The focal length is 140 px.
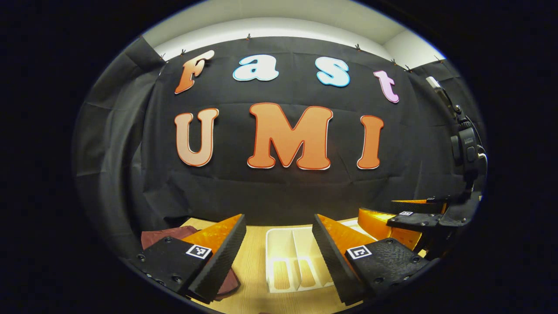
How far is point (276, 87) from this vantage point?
19.00 inches

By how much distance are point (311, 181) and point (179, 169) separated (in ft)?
1.925

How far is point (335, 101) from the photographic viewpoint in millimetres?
499

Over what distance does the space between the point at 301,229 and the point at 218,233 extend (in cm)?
29.7

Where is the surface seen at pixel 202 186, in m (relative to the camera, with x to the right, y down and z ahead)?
(-0.336, 0.126, 0.544)

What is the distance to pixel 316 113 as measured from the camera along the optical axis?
491mm

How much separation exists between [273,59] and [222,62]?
0.244 metres

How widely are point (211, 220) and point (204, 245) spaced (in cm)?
64.2

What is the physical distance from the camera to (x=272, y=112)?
480mm

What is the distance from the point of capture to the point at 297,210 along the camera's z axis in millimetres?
574

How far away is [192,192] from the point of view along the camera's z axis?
55.3 centimetres

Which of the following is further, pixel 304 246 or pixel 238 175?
pixel 238 175

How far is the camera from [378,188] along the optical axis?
56.1 centimetres

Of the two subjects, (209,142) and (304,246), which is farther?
(209,142)

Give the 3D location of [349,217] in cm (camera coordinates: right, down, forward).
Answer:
(36.7, 32.5, 59.1)

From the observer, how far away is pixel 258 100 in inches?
18.98
